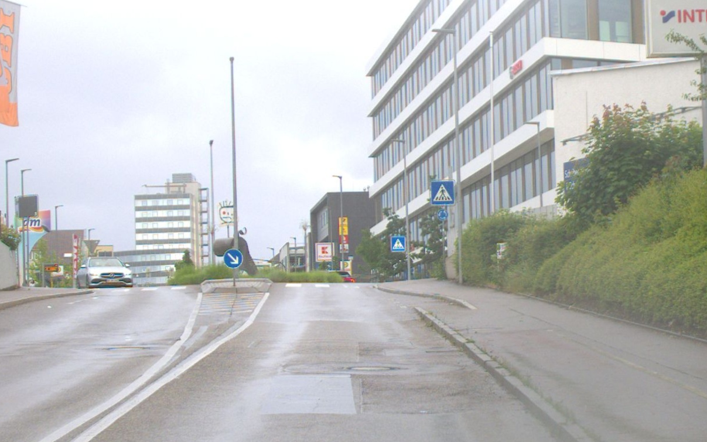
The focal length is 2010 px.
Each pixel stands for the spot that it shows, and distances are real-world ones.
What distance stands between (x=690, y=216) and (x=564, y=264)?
11.6 meters

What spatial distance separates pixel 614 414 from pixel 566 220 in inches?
1350

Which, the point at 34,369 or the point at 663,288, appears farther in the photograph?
the point at 663,288

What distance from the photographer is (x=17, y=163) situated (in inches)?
2763

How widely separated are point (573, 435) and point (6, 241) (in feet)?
156

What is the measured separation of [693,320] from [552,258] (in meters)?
22.2

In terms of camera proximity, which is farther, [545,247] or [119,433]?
[545,247]

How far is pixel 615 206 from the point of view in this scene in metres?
44.7

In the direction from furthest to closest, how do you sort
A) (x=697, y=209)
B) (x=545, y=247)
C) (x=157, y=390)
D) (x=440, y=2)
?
(x=440, y=2)
(x=545, y=247)
(x=697, y=209)
(x=157, y=390)

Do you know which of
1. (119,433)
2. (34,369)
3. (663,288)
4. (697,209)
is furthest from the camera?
(697,209)

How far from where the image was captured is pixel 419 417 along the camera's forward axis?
16.8 metres

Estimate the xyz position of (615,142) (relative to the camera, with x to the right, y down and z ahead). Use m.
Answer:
(5.95, -1.77, 45.44)

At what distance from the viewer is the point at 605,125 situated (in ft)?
182

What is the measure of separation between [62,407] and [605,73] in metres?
38.7

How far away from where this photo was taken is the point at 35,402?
19193 mm

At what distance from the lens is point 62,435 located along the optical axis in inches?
622

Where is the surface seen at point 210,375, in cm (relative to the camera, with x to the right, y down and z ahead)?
(-157, 169, 2211)

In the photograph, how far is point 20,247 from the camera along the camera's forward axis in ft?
214

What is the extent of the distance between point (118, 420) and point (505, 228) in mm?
41412

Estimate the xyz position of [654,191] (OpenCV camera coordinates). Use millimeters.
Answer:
(5441, -516, 36235)

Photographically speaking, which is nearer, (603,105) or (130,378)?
(130,378)

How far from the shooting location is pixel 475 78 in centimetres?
6385

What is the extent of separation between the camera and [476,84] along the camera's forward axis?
63.8 m
